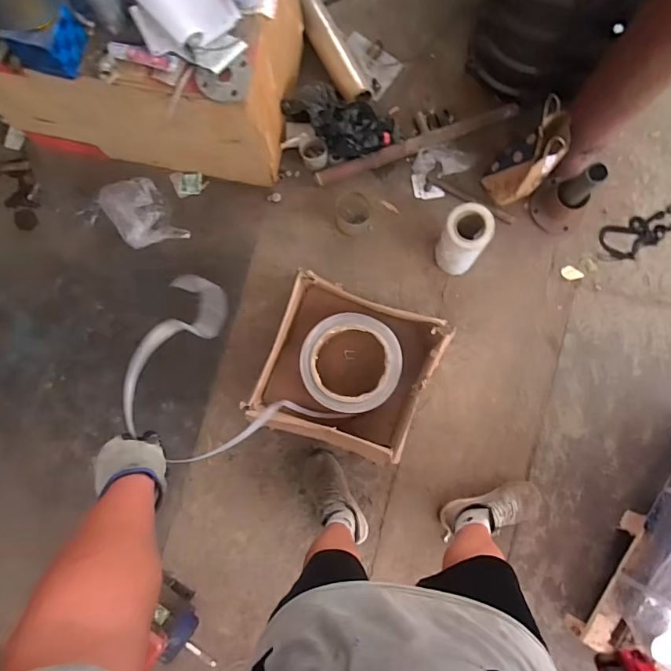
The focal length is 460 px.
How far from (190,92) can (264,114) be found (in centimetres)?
20.0

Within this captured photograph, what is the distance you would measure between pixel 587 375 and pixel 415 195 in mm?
801

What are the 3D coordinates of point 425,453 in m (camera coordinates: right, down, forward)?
(0.284, 0.374, 1.402)

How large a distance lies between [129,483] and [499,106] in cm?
153.2

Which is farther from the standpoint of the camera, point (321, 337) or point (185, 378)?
point (185, 378)

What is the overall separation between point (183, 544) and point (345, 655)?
1099mm

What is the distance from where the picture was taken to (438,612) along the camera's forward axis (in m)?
0.540

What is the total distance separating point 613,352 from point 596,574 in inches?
28.02

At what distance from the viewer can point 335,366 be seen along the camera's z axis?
1.418m

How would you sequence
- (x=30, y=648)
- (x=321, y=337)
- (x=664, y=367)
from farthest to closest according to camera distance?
(x=664, y=367)
(x=321, y=337)
(x=30, y=648)

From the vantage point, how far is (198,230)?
147.3 centimetres

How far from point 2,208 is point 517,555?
6.125 feet

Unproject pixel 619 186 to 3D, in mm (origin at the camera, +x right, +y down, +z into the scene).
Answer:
(941, -486, 1529)

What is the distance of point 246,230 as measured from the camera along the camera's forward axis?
1500 millimetres

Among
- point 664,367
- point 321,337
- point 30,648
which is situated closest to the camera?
point 30,648

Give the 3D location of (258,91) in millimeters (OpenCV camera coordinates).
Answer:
(-177, -565, 1154)

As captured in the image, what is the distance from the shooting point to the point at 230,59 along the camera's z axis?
3.571 feet

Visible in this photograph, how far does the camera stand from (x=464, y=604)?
59.7 cm

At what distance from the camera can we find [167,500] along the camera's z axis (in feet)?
4.511

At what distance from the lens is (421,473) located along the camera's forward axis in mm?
1395

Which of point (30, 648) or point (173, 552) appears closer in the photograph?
point (30, 648)

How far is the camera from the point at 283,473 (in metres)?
1.424

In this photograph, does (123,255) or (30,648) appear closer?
(30,648)
